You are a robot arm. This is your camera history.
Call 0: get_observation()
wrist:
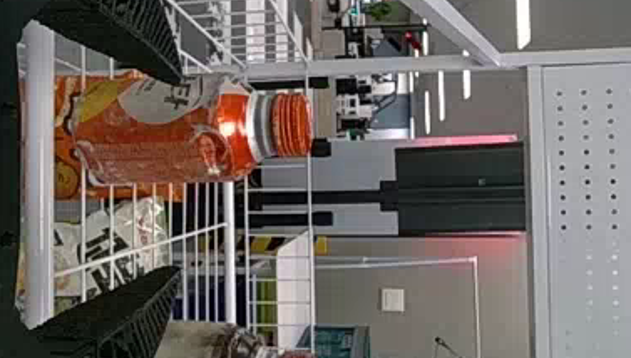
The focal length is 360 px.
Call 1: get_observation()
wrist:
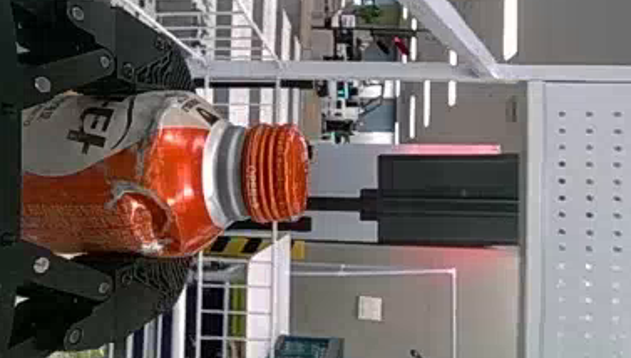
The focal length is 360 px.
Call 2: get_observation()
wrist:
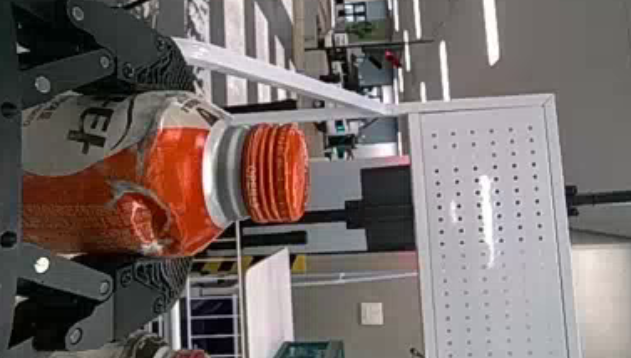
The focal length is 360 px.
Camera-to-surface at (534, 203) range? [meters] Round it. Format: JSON {"estimate_m": 0.5}
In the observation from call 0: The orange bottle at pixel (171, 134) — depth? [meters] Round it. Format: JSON {"estimate_m": 0.2}
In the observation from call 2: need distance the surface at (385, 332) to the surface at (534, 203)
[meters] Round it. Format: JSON {"estimate_m": 1.8}
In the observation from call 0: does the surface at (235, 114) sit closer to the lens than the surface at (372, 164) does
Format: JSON {"estimate": true}
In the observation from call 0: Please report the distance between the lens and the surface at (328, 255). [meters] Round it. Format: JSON {"estimate_m": 2.1}
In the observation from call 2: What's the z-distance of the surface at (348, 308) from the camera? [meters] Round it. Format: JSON {"estimate_m": 2.1}
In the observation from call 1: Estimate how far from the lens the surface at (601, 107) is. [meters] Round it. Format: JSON {"estimate_m": 0.3}
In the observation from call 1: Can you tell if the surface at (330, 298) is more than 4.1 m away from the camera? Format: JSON {"estimate": false}
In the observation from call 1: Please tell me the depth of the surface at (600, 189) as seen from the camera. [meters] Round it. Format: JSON {"estimate_m": 0.3}
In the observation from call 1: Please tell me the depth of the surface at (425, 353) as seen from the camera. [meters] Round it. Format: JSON {"estimate_m": 1.9}
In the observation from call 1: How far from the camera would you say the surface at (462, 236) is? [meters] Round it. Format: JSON {"estimate_m": 1.3}
